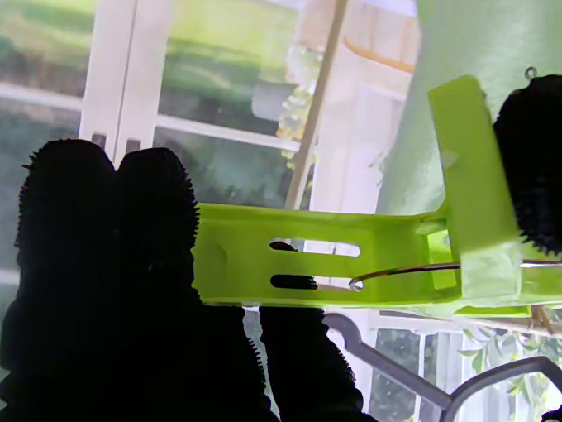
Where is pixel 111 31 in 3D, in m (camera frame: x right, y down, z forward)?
(-0.202, -0.215, 0.540)

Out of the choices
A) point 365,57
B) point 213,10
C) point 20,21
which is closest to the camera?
point 20,21

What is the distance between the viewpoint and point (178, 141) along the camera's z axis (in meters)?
0.563

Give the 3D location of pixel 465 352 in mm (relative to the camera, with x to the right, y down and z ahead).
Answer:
(296, 226, 724)

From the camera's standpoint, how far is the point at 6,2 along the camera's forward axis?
0.503m

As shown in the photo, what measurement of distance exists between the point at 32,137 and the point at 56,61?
9.3cm

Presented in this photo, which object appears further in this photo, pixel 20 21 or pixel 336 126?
pixel 336 126

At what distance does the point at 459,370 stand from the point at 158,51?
25.54 inches

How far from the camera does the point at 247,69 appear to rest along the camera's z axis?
588 millimetres

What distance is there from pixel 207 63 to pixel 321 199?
0.754ft

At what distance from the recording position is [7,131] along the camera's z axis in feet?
1.679

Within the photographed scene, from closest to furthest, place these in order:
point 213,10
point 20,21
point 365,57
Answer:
point 20,21 < point 213,10 < point 365,57

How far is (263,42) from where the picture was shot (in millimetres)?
595

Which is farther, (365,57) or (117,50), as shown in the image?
(365,57)

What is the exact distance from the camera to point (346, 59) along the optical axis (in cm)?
63.4

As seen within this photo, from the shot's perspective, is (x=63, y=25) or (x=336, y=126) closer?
(x=63, y=25)

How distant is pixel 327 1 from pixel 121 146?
0.338 meters

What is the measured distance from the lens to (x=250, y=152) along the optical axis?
58.7cm

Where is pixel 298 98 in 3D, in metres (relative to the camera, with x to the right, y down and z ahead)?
(0.024, -0.150, 0.608)

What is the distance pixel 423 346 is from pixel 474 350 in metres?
0.112

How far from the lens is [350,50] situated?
0.636 metres

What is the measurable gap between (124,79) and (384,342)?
500 millimetres

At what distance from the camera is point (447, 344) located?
70.6 cm
